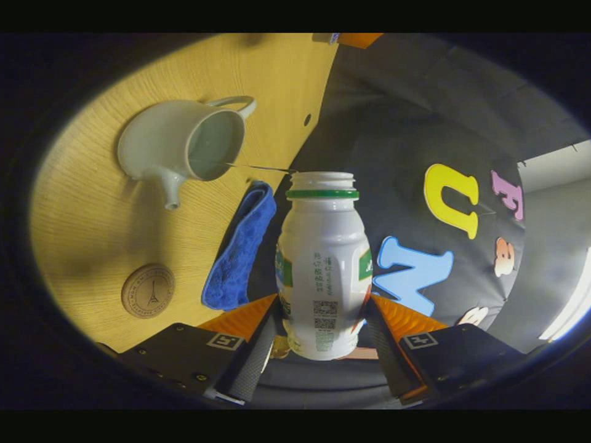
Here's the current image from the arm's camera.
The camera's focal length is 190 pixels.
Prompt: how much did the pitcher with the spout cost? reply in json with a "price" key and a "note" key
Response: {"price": null, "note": "can't tell the price from a photo"}

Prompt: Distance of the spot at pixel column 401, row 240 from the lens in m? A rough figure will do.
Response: In camera coordinates, the spot at pixel column 401, row 240 has a depth of 0.48 m.

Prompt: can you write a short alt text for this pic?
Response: a robot gripper holds an open white bottle near a wooden table, with colorful letters on a dark surface behind it.

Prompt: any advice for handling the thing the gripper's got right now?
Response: keep it upright and don't squeeze too hard, since its top is open and anything inside could spill.

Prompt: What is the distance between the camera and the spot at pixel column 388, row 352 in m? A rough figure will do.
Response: The spot at pixel column 388, row 352 appears at a camera distance of 0.06 m.

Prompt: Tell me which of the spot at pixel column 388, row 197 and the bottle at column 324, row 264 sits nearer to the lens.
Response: Depth-wise, of the spot at pixel column 388, row 197 and the bottle at column 324, row 264, the nearer is the bottle at column 324, row 264.

